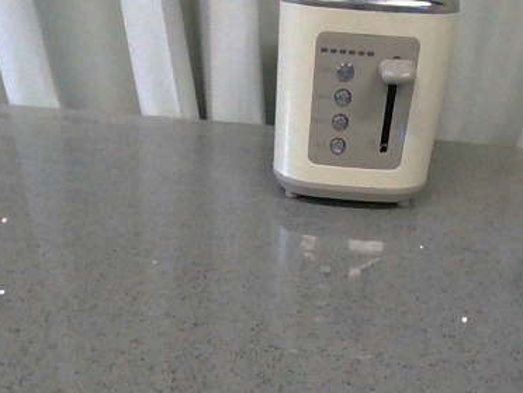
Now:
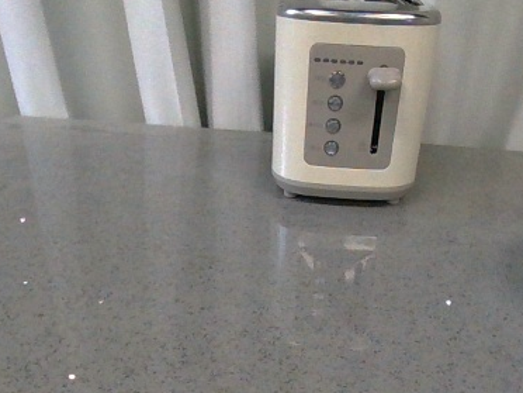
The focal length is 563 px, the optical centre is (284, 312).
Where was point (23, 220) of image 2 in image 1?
[4, 220]
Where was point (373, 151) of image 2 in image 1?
[383, 149]
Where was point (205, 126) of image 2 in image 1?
[204, 118]
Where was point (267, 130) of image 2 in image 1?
[269, 123]
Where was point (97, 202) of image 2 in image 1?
[86, 200]
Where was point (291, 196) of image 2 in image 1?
[294, 196]
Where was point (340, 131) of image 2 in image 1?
[348, 128]
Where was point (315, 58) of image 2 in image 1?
[322, 48]
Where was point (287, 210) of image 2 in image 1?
[289, 212]
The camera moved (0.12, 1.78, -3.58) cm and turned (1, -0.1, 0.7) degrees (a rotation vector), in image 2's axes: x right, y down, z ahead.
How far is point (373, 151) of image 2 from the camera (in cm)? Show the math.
Same point in image 1: (383, 149)
Lens distortion: small
With the camera's turn undone = (383, 149) rotated by (-1, 0.1, -0.7) degrees = (382, 158)
Parallax in x = 382 - 373 = 9 px, too small to triangulate
Depth ≈ 53.1 cm
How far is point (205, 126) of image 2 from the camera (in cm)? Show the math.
Same point in image 1: (204, 118)
Lens distortion: small
With the camera's turn undone = (204, 118) rotated by (-1, 0.1, -0.7) degrees = (203, 130)
Parallax in y = 130 - 126 = 4 px, too small to triangulate
Depth ≈ 83.3 cm
